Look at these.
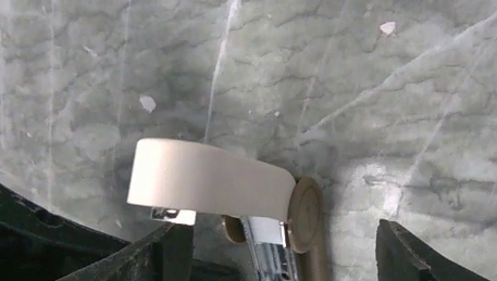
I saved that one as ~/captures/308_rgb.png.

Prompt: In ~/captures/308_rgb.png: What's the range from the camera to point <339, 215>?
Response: Roughly 0.168 metres from the viewpoint.

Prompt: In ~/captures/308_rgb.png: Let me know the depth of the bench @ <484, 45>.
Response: Estimated at 0.125 metres.

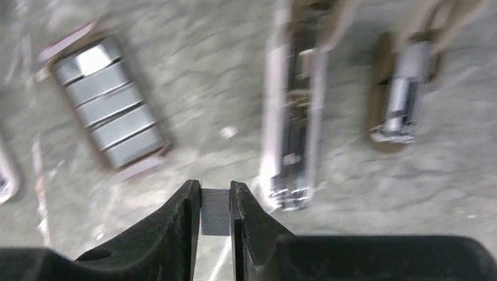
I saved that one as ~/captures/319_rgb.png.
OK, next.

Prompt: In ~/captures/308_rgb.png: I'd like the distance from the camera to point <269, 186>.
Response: Roughly 0.143 metres.

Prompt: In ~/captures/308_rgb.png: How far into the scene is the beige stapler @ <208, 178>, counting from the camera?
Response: 0.121 metres, roughly.

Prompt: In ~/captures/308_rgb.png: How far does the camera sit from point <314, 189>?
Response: 0.164 metres.

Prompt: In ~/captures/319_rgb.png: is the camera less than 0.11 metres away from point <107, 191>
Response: No.

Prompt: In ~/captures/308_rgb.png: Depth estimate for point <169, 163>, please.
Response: Its depth is about 0.118 metres.

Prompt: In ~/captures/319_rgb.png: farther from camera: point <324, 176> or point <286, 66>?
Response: Point <324, 176>, it's more distant.

